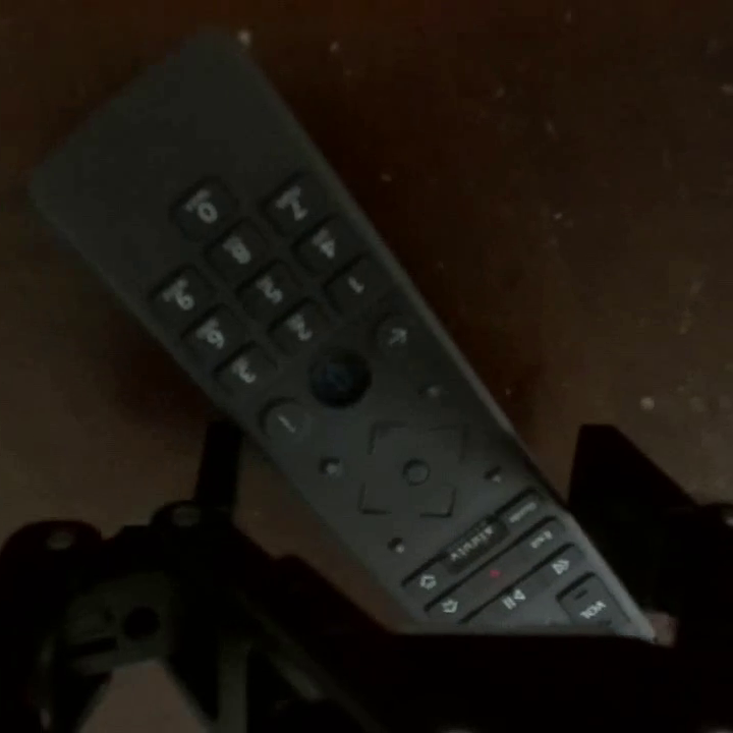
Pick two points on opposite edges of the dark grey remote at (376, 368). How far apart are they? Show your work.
Real size: about 4.2 cm
Opposite edges: (266, 452), (438, 323)
Size in pixels = sqrt((438 - 266)^2 + (452 - 323)^2) = 215 px
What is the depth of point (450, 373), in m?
0.145
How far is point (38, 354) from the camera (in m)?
0.162
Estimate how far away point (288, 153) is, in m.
0.129
